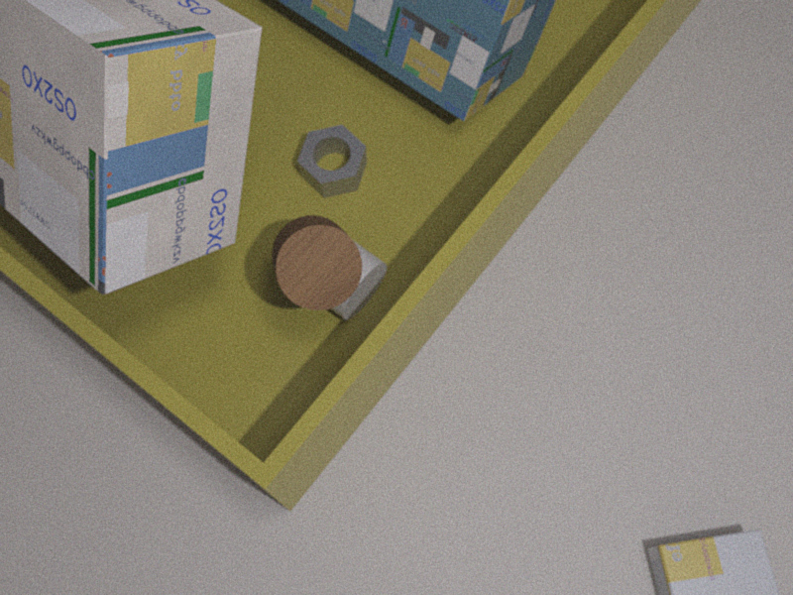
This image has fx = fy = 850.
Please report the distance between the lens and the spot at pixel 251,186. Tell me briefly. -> The depth is 46 centimeters.
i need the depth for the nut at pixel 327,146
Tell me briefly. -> The camera is 46 centimeters from the nut at pixel 327,146.
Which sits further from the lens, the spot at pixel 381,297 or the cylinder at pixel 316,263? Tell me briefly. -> The spot at pixel 381,297 is deeper.
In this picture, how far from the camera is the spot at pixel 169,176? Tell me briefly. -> The spot at pixel 169,176 sits about 31 centimeters away.
